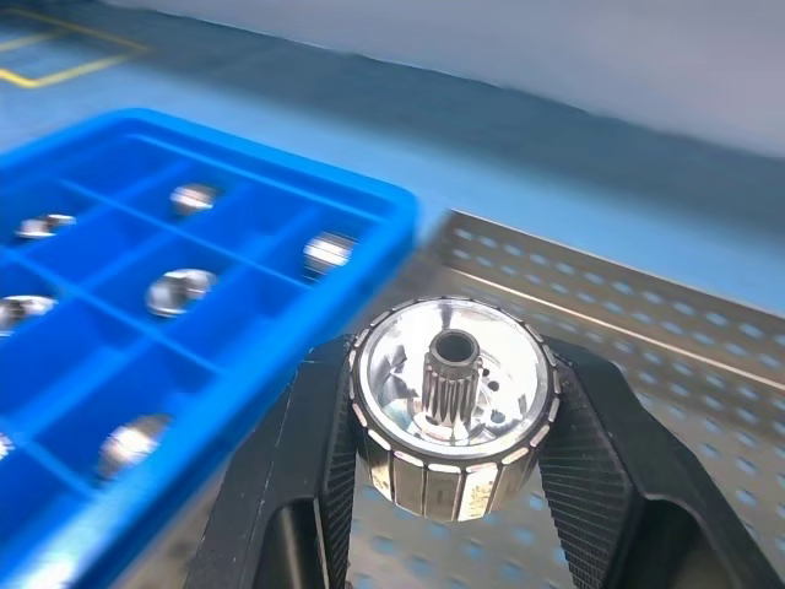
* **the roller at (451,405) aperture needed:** 0.03 m
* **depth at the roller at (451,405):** 0.08 m
